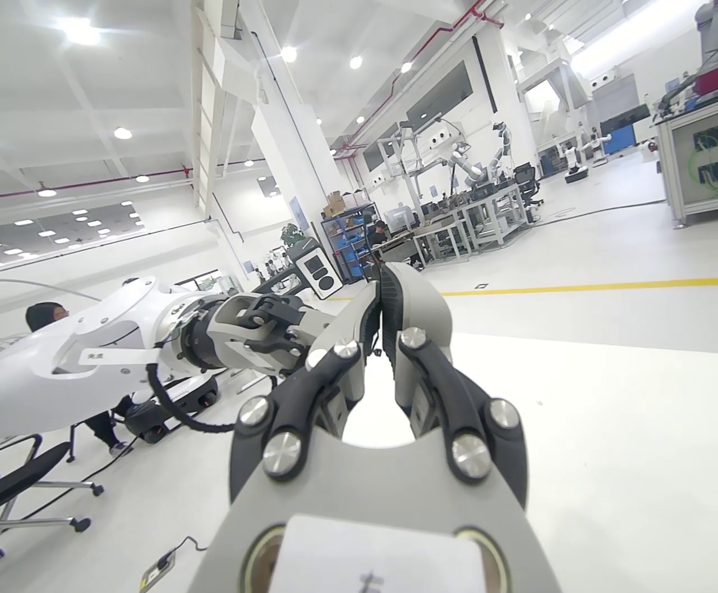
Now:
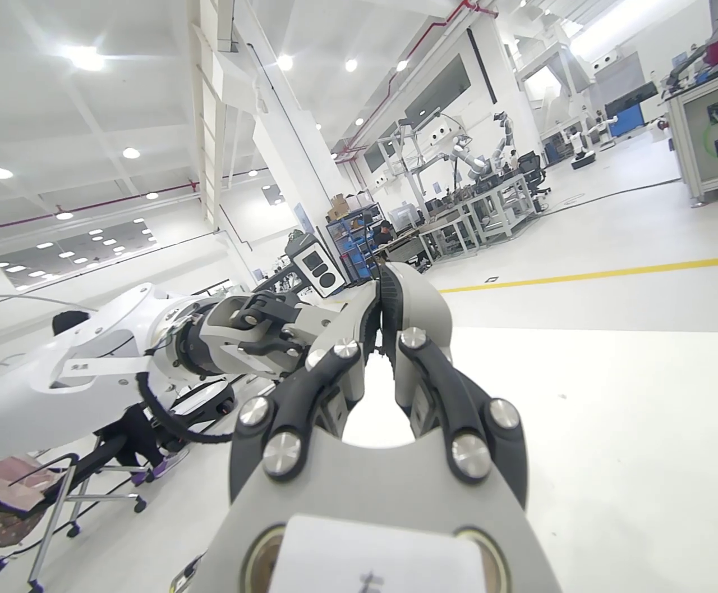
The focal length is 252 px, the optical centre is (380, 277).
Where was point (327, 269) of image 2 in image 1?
[327, 273]
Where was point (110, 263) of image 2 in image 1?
[93, 245]
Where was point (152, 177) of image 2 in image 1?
[144, 160]
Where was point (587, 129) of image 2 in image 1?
[582, 145]
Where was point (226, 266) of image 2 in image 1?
[216, 256]
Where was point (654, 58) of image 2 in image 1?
[649, 81]
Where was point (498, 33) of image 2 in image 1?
[503, 44]
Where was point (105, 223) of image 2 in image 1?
[90, 203]
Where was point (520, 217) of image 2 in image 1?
[512, 226]
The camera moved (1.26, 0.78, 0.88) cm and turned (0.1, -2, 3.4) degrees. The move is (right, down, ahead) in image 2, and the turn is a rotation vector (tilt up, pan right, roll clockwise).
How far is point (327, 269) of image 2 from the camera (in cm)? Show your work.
Match in image 1: (327, 273)
Lens distortion: small
Without the rotation = (327, 273) rotated by (-0.1, 2, -3.4) degrees = (336, 276)
Parallax in x = 336 - 327 = 9 px, too small to triangulate
Estimated depth ≈ 26.3 cm
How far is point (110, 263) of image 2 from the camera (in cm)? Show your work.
Match in image 1: (93, 245)
Lens distortion: small
Without the rotation = (93, 245) rotated by (-0.1, 2, -3.4) degrees = (111, 263)
Parallax in x = 111 - 110 = 1 px, too small to triangulate
Estimated depth ≈ 551.8 cm
